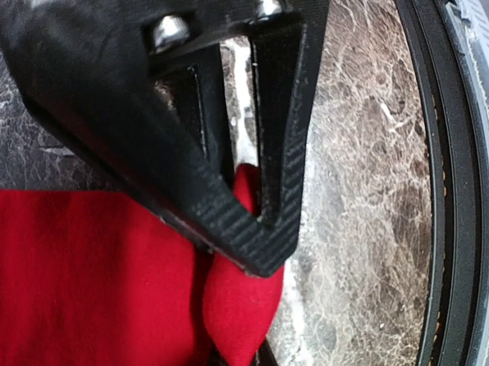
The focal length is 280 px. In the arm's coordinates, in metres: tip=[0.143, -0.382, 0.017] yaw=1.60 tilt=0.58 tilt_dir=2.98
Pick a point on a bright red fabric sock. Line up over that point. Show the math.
Bright red fabric sock: at (92, 288)
Spot straight below the gripper: (237, 336)
Offset right in the image ~ -0.053 m
Offset up in the image ~ 0.020 m
Image right, in the arm's axes = (cos(yaw), sin(yaw)) = (cos(1.60), sin(1.60)) = (-0.029, 1.000)
Image up, in the arm's axes = (-sin(yaw), cos(yaw)) = (-1.000, -0.029)
Move = offset right * image right + offset up * image up = -0.053 * (-0.029, 1.000) + 0.020 * (-1.000, -0.029) = (-0.018, -0.054) m
New position = tip + move = (0.143, -0.382) + (-0.018, -0.054) = (0.125, -0.436) m
Length of the move = sqrt((-0.018)**2 + (-0.054)**2) = 0.057 m
Already lined up (within 0.02 m)? 0.057 >= 0.02, so no
